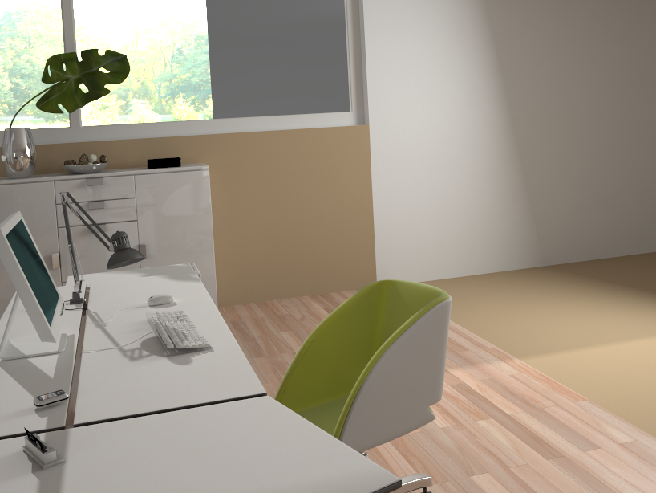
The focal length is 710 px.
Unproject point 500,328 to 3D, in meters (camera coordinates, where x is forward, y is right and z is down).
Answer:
(4.59, 1.09, 0.51)

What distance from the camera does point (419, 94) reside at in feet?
18.4

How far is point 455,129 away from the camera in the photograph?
5.76m

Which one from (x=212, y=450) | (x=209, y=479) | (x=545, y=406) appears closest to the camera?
(x=209, y=479)

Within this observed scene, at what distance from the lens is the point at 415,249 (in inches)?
229

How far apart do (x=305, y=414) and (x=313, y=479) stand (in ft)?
2.99

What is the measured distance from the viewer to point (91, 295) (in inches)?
120

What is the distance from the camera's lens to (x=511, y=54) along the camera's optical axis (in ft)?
19.0

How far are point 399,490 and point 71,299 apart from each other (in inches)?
58.5

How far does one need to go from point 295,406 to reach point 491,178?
13.1 ft

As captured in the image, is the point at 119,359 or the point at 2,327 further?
the point at 2,327

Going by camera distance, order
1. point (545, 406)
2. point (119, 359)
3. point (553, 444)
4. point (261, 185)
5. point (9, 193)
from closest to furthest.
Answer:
1. point (119, 359)
2. point (553, 444)
3. point (545, 406)
4. point (9, 193)
5. point (261, 185)

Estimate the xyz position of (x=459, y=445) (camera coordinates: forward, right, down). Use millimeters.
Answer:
(3101, 547, 820)

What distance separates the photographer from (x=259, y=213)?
5391 mm

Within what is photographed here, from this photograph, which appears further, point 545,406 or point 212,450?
point 545,406

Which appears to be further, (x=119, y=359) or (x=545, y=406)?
(x=545, y=406)

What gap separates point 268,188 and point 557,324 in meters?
2.26

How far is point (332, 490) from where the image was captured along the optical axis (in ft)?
4.68

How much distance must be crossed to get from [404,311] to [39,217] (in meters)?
3.01

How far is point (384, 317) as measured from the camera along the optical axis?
2.57 metres

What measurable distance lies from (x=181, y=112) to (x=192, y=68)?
34 centimetres

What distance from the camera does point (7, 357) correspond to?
2.27m

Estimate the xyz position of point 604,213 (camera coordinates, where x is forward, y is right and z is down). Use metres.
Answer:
(6.32, 2.45, -0.30)
